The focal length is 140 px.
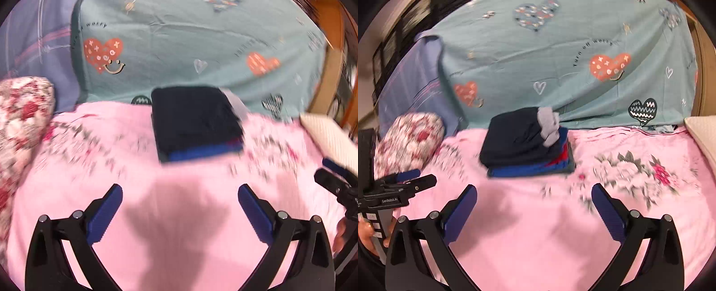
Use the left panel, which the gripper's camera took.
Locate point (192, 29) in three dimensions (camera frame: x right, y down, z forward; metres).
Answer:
(0.043, -0.367, 0.344)

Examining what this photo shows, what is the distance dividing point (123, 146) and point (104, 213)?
0.953 ft

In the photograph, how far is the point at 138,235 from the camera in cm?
20.4

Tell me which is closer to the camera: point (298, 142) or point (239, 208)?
point (239, 208)

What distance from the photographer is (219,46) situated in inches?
15.39

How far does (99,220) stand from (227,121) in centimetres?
30.9

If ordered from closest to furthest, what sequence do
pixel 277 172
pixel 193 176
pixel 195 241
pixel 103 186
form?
pixel 195 241
pixel 103 186
pixel 193 176
pixel 277 172

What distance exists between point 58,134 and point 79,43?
0.31 metres

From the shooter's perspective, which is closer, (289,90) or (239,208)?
(239,208)

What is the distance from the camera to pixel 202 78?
0.46 m

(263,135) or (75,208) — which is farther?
(263,135)

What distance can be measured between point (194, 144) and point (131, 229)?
0.707 ft

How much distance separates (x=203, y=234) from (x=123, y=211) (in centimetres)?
15.3

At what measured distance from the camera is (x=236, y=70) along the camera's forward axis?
0.44m

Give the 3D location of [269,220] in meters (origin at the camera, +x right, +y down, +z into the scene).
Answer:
(0.052, 0.043, 0.061)

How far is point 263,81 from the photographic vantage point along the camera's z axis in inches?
19.23

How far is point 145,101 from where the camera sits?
1.535ft

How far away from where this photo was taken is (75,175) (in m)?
0.26

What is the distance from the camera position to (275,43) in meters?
0.38

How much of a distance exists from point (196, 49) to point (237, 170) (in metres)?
0.39

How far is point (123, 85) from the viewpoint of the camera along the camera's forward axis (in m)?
0.45

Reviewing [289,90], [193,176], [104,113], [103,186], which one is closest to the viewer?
[103,186]

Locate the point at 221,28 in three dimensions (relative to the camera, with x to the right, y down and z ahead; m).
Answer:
(0.143, -0.391, 0.346)
